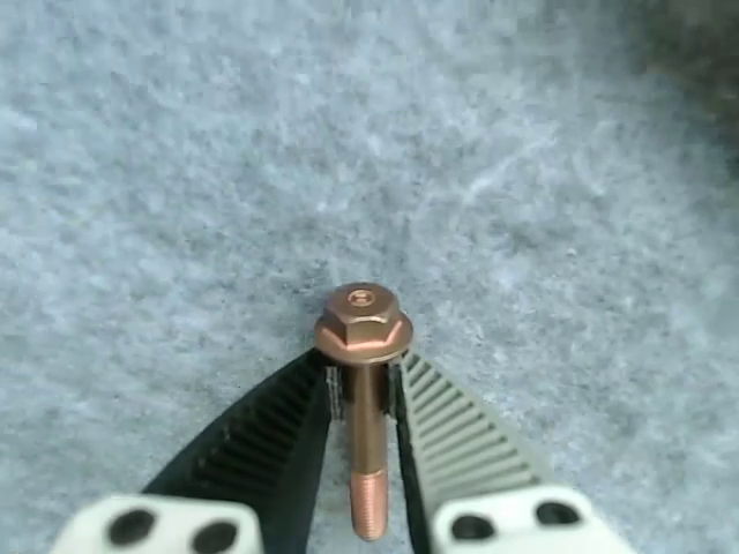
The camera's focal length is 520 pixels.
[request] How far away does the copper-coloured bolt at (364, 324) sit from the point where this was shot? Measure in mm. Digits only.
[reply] 110
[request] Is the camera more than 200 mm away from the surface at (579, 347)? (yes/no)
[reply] No
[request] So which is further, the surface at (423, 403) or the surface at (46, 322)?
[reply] surface at (46, 322)
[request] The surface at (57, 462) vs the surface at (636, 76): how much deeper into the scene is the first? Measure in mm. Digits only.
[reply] 38
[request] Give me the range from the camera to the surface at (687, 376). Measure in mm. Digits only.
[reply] 135
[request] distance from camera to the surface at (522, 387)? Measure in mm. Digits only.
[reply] 136
